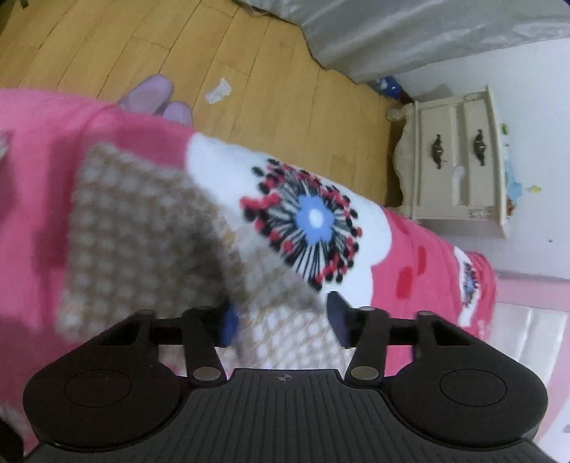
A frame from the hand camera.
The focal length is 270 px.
- Depth of point (425, 254) from the viewer?
- 0.395 m
- What is the distance between the camera and the pink flower-print blanket near (428, 271)?
- 0.400 m
- Is point (497, 145) or is the cream nightstand near (456, 171) the farther one from the camera?
- the cream nightstand near (456, 171)
- whats closer to the camera the wooden floor near (249, 71) or point (388, 177)
- the wooden floor near (249, 71)
- Guess how far point (371, 389) is from the lens.
- 0.058 m
- Tell me which of point (390, 196) and point (403, 228) sits nearer to the lens.
- point (403, 228)
